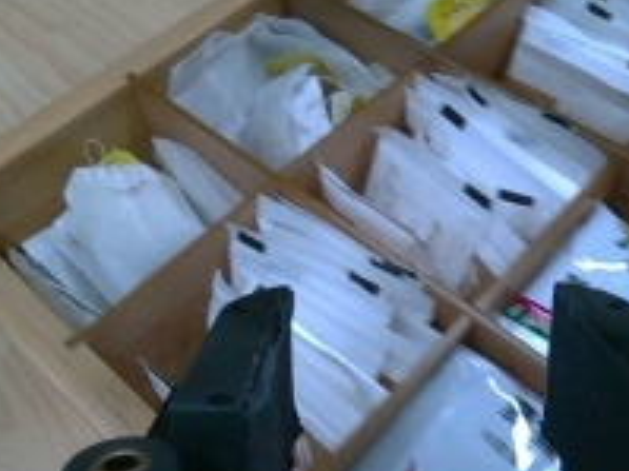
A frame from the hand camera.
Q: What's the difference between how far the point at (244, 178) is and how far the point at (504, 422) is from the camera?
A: 5.5 centimeters
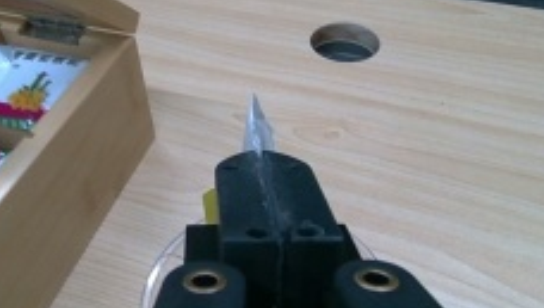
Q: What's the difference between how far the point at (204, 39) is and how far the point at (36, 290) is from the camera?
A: 16.5 centimeters
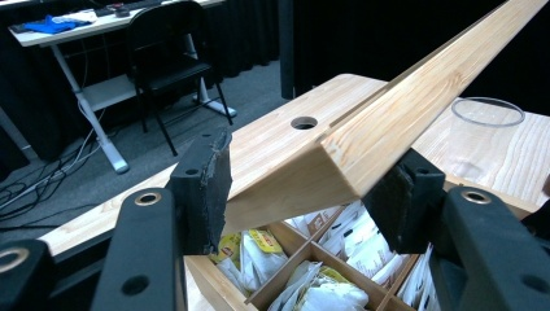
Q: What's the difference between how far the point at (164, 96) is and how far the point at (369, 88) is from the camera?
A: 157.3 centimeters
